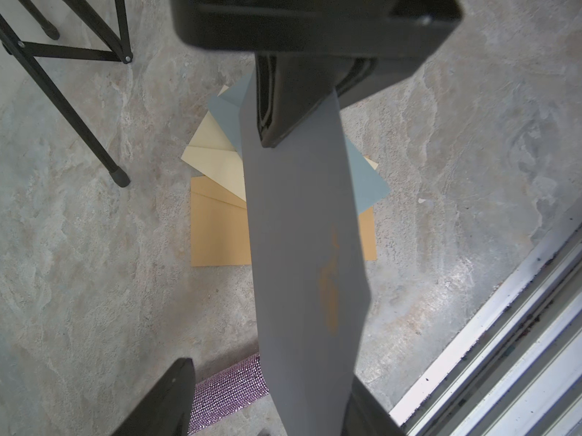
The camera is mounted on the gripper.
Query: Am I to the right of the envelope seen at (219, 235), meaning I should slide left?
Result: yep
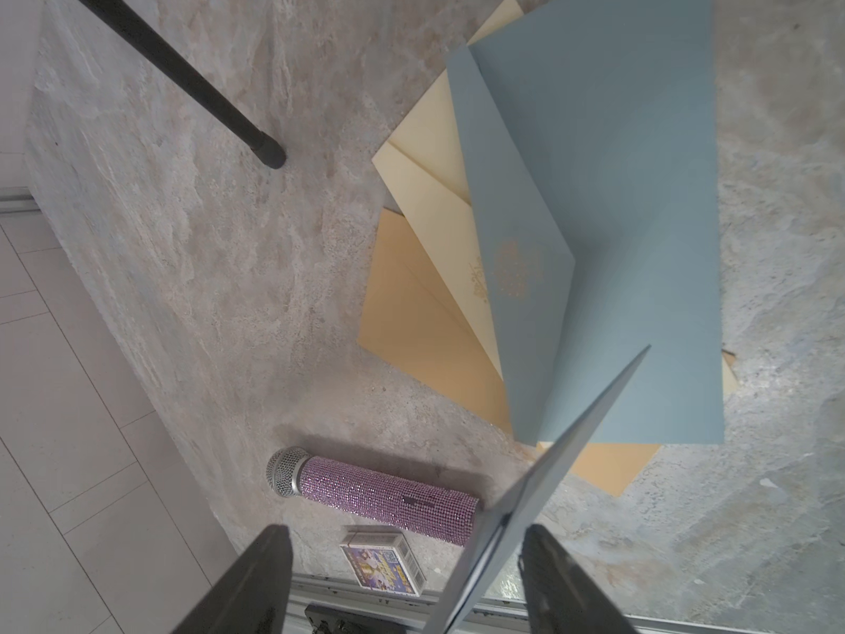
Query: Am I to the right of the long grey paper envelope seen at (528, 262), meaning I should slide left?
Result: nope
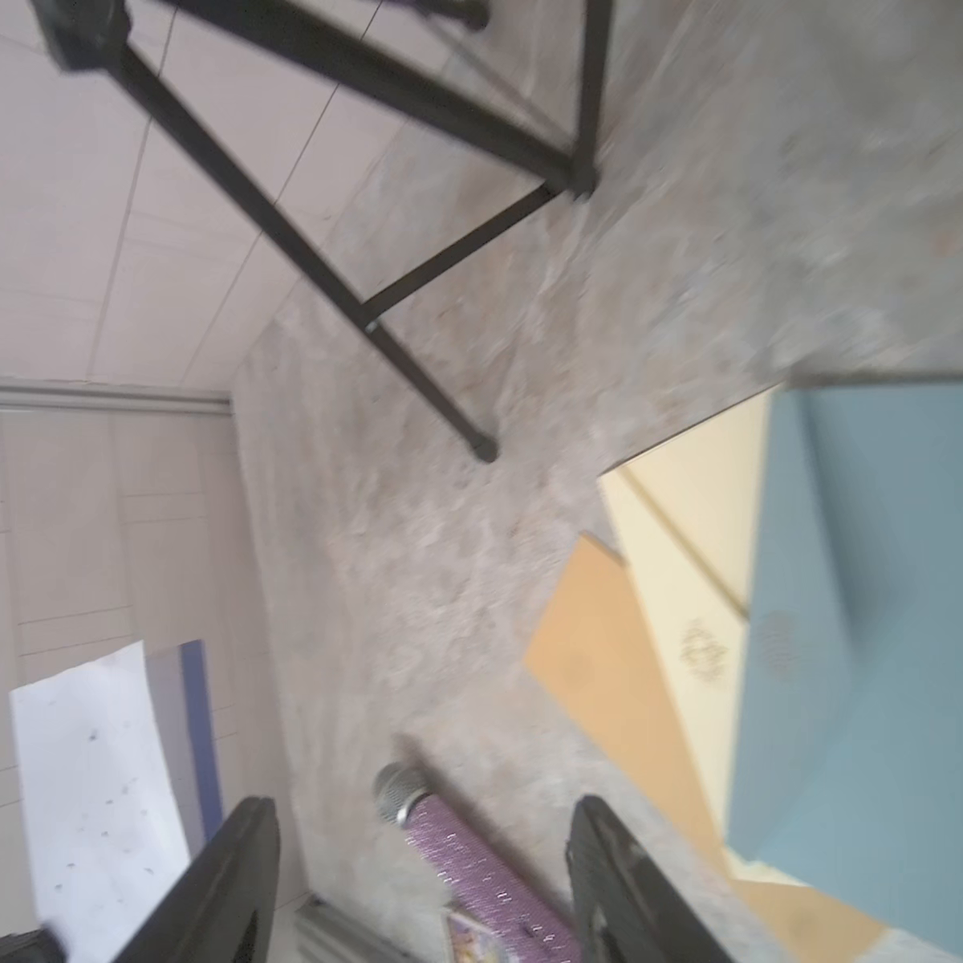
Query: Am I to the right of the envelope seen at (588, 656), meaning I should slide left?
Result: nope
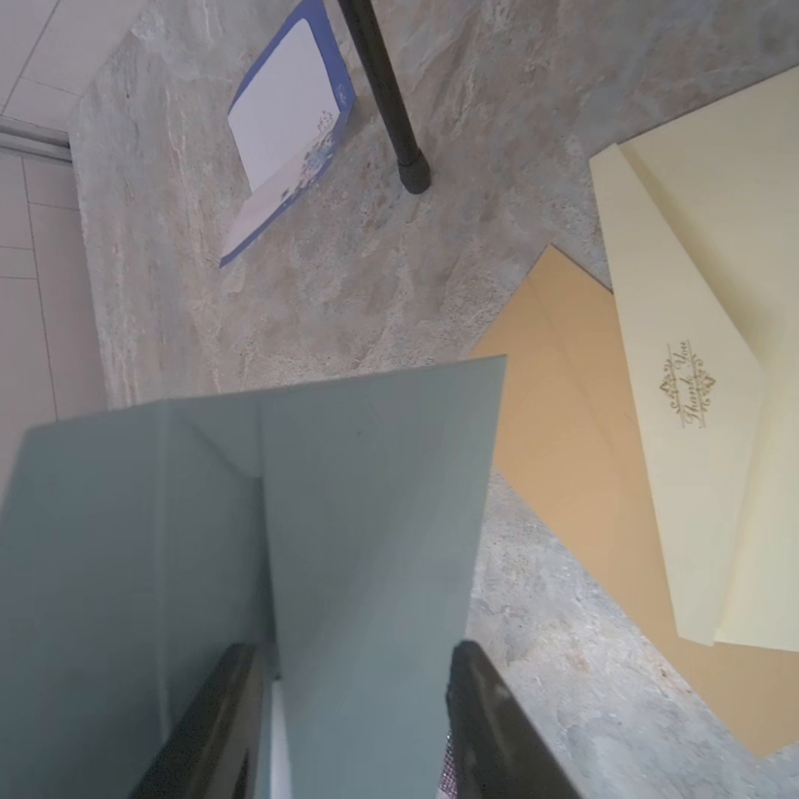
Query: Am I to the right of the cream envelope seen at (791, 182), meaning I should slide left?
Result: nope
